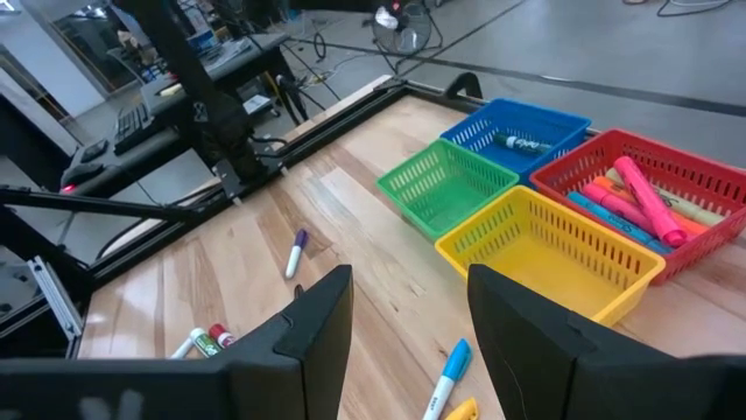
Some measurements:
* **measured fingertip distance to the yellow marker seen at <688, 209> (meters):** 0.35
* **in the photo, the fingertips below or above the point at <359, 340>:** above
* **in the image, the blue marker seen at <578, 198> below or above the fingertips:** above
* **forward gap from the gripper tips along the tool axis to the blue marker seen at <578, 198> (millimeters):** 276
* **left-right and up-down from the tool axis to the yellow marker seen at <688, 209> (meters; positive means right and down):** [0.27, 0.06]
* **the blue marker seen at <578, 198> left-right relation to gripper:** right
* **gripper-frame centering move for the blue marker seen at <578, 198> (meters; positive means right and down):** [0.20, 0.07]
